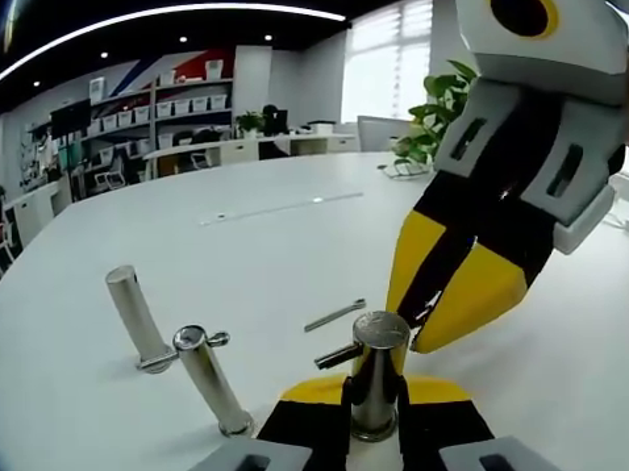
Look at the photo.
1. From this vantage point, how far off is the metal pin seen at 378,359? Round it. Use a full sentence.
From the viewpoint of this photo, the metal pin seen at 378,359 is 8 cm away.
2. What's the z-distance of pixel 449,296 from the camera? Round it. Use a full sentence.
In this image, the depth of pixel 449,296 is roughly 9 cm.
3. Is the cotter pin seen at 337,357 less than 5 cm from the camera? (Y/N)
N.
